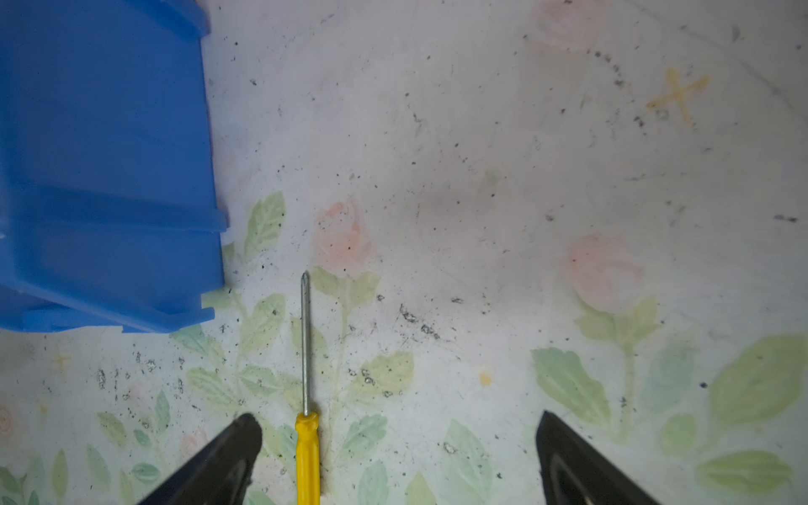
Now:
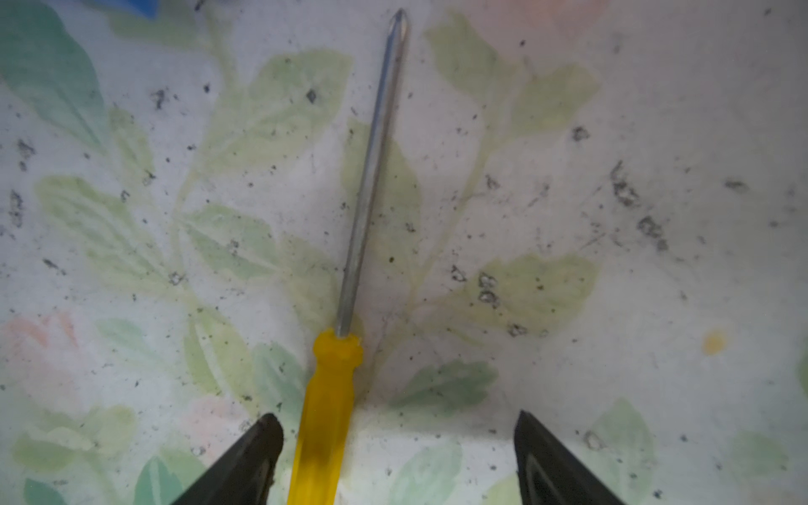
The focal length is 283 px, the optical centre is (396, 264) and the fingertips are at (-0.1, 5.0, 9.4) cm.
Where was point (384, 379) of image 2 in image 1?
[336, 433]
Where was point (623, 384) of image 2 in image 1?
[450, 411]
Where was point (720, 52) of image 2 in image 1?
[423, 250]
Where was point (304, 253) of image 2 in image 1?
[287, 378]
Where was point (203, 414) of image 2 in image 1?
[263, 468]
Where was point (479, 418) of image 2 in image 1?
[387, 446]
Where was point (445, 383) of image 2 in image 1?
[364, 429]
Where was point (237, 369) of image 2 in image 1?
[273, 441]
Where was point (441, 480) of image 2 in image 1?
[381, 486]
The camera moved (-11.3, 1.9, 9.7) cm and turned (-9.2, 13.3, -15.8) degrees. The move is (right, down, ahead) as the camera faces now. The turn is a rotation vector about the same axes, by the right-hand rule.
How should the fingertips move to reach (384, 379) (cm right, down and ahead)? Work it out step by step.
In image 1: (336, 433)
Lens distortion: small
Without the rotation = (336, 433) rotated by (9.2, -13.3, 15.8) degrees = (231, 358)
Shift in x = 231 − 384 = -153 px
Pixels from centre = 231 − 396 = -165 px
Depth = (focal length × move right − pixels from centre × move ahead) ÷ shift = (283 × (-11.3) − (-165) × 9.7) ÷ (-153) = (-3197.9 − (-1600.5)) ÷ (-153) = -1597.4 ÷ (-153) = 10.4 cm
Right of the camera ≈ -0.5 cm
Down from the camera ≈ 4.0 cm
Offset = (right, down, depth) − fingertips = (-0.5, 4.0, 10.4) − (-0.1, 5.0, 9.4) = (-0.4, -1.0, 1.0) cm
Would the fingertips close on that exact spot? maybe
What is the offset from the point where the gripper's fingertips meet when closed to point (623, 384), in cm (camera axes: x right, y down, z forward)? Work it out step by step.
In image 1: (450, 411)
Lens distortion: small
Without the rotation = (450, 411) rotated by (9.2, -13.3, 15.8) degrees = (350, 357)
Shift in x = 350 − 623 = -273 px
Pixels from centre = 350 − 396 = -46 px
Depth = (focal length × move right − pixels from centre × move ahead) ÷ shift = (283 × (-11.3) − (-46) × 9.7) ÷ (-273) = (-3197.9 − (-446.2)) ÷ (-273) = -2751.7 ÷ (-273) = 10.1 cm
Right of the camera ≈ 8.1 cm
Down from the camera ≈ 4.0 cm
Offset = (right, down, depth) − fingertips = (8.1, 4.0, 10.1) − (-0.1, 5.0, 9.4) = (8.2, -1.0, 0.7) cm
Would the fingertips close on that exact spot? no
